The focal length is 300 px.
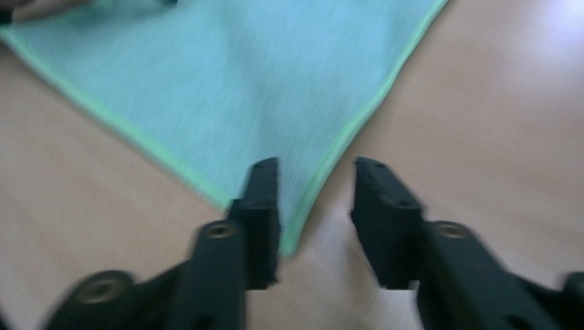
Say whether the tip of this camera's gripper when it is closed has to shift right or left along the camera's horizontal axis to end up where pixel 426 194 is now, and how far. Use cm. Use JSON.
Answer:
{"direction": "right", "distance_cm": 4.9}

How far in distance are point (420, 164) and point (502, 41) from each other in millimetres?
102

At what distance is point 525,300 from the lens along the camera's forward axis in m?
0.050

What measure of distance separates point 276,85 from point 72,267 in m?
0.133

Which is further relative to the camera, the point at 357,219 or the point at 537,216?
the point at 537,216

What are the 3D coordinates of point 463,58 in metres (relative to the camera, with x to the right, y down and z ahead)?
(0.098, -0.061, 0.169)

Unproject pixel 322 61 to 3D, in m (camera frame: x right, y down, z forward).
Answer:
(0.019, -0.063, 0.180)

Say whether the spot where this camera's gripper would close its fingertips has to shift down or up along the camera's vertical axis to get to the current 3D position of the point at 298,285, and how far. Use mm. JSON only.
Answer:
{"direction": "down", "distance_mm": 38}

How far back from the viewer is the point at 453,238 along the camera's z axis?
6.7 cm

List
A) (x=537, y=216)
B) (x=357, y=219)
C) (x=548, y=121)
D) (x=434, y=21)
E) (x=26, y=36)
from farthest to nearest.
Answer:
1. (x=26, y=36)
2. (x=434, y=21)
3. (x=548, y=121)
4. (x=537, y=216)
5. (x=357, y=219)

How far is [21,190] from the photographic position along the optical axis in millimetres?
155

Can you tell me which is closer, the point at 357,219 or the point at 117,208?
the point at 357,219

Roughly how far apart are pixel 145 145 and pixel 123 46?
10.1cm

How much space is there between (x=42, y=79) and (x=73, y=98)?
0.132ft

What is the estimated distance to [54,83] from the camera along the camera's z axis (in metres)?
0.201

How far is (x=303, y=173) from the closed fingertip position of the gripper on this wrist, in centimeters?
2.0

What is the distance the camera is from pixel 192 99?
0.580 feet

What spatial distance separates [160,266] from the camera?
118 mm

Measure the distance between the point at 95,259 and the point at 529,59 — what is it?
0.788 ft

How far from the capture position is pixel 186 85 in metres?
0.184

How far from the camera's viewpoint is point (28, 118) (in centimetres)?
18.5

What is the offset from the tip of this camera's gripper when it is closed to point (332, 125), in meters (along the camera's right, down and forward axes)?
(0.013, -0.029, 0.042)

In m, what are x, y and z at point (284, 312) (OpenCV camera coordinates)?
(-0.002, 0.055, 0.111)

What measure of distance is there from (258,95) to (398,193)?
0.114 metres

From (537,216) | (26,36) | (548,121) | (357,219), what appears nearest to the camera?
(357,219)

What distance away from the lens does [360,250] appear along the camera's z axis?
119mm
